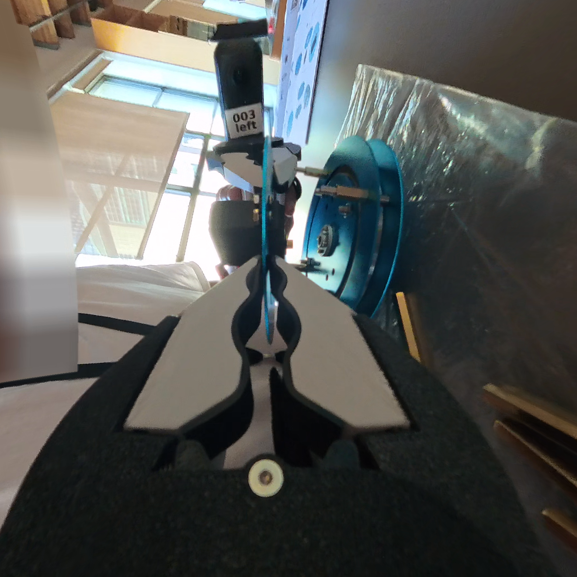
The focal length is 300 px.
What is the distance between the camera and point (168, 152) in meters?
2.852

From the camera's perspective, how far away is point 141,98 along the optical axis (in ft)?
13.088

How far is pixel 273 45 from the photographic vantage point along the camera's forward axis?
0.901 metres

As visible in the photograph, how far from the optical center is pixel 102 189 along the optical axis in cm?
233.9

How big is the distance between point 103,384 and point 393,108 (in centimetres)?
19.9

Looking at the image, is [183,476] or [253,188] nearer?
[183,476]

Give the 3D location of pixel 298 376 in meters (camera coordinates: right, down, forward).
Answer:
(0.002, 0.022, 0.075)

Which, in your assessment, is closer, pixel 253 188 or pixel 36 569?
pixel 36 569

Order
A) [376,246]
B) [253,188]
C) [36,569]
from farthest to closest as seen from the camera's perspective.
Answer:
1. [253,188]
2. [376,246]
3. [36,569]

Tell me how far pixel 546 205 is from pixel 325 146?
0.245 metres

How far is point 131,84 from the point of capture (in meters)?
4.106

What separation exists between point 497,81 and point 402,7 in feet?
0.383

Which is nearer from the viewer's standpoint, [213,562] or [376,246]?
[213,562]

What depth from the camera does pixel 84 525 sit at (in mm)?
44

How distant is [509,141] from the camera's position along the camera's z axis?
10.1 centimetres

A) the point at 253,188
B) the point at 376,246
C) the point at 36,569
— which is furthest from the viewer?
the point at 253,188

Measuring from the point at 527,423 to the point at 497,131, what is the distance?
0.092m

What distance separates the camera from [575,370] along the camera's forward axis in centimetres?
7.8

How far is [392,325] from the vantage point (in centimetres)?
15.5

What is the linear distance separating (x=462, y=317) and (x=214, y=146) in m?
0.273

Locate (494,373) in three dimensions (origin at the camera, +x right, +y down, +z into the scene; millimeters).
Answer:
(65, 27, 99)

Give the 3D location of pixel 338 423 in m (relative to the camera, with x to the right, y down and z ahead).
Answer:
(0.010, 0.029, 0.065)

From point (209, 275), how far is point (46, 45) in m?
3.917
